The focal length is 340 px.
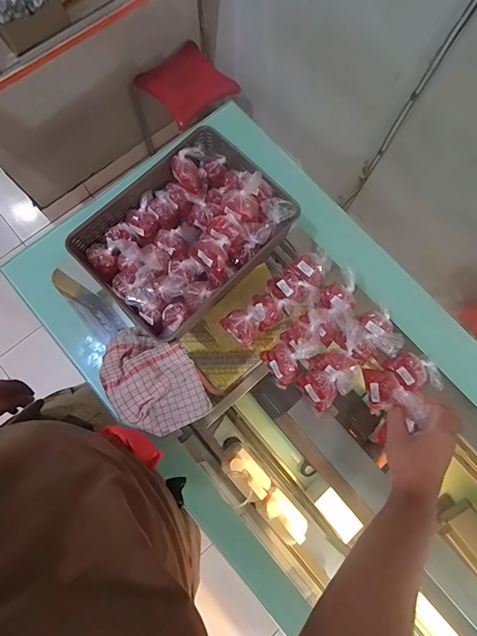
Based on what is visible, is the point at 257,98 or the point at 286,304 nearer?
the point at 286,304

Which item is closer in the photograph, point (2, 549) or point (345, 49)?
point (2, 549)

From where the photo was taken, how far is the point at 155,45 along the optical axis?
50.90 inches

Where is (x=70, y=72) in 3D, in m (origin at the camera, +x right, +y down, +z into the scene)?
(-0.562, -0.821, 1.125)

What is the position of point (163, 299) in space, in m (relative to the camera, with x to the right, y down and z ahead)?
(-0.132, -0.033, 0.596)

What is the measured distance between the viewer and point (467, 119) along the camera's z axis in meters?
0.890

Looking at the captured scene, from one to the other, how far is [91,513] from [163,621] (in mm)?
106

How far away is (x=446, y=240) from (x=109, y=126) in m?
1.352

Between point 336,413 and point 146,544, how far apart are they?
0.633 metres

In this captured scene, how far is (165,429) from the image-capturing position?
0.587m

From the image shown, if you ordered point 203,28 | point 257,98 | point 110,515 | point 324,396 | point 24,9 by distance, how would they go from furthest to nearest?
point 257,98 → point 203,28 → point 24,9 → point 324,396 → point 110,515

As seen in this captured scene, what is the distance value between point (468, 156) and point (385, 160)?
0.222 metres

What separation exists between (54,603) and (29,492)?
0.095 metres

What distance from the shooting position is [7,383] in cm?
63.7

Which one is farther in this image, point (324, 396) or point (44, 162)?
point (44, 162)

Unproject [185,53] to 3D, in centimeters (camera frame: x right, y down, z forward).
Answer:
(-19.4, -97.0, 123.5)

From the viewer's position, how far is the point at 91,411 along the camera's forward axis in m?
0.704

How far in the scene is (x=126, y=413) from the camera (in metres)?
0.563

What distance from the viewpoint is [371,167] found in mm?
1120

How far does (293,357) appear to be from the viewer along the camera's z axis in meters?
0.576

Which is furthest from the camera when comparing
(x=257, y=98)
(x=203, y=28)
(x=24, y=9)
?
(x=257, y=98)

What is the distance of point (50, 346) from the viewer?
1.448m

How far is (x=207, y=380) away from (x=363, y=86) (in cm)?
92.0
